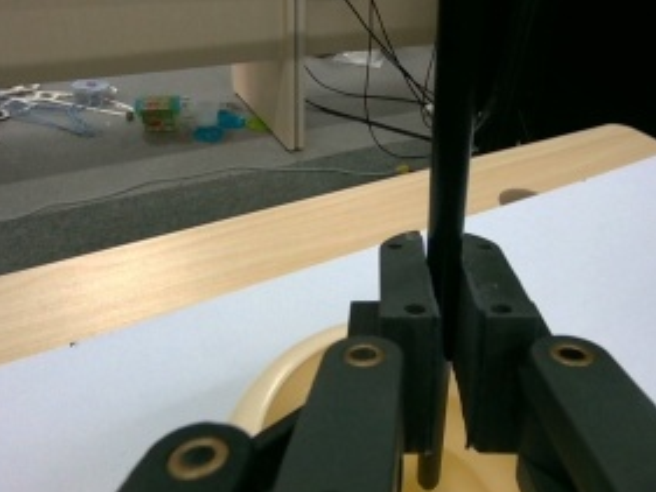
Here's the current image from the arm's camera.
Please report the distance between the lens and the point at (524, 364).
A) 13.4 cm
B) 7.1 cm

B)

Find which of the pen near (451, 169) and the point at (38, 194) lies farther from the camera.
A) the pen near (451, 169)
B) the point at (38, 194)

B)

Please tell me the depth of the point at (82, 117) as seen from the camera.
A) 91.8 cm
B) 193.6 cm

B)

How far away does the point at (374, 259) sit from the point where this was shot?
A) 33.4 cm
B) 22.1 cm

A)

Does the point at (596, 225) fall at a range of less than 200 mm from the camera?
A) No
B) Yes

A)

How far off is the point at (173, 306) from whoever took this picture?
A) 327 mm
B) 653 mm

A)

